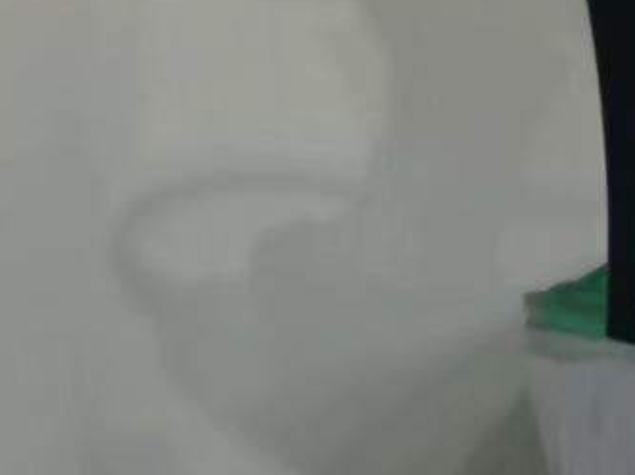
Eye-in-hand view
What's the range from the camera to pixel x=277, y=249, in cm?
33.1
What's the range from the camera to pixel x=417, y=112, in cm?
35.7
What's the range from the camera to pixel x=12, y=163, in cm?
34.6
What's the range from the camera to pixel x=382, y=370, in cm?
30.6
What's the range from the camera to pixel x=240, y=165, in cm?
34.7
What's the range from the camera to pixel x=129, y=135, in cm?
35.3
